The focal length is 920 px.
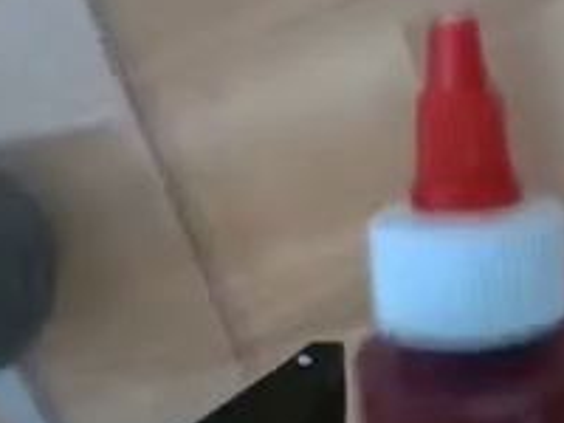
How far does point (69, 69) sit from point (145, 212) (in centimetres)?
2.8

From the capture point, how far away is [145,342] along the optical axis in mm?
179

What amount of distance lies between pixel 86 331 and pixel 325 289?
2.07 inches

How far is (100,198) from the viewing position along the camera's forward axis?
17.4 cm

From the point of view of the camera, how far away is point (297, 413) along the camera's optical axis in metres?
0.09

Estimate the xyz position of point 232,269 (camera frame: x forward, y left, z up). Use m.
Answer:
(0.166, 0.008, -0.010)

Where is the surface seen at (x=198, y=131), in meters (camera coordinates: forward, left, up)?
(0.162, 0.013, 0.014)

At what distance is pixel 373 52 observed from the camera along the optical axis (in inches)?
5.66

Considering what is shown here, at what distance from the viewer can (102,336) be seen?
18.3 cm

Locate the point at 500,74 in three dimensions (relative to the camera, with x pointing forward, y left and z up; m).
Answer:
(0.136, -0.033, 0.021)

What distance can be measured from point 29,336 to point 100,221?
0.078 ft

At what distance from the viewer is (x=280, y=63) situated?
0.497ft

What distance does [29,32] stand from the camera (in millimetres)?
171

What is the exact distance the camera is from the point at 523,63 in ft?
0.44

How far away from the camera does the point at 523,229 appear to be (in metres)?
0.12
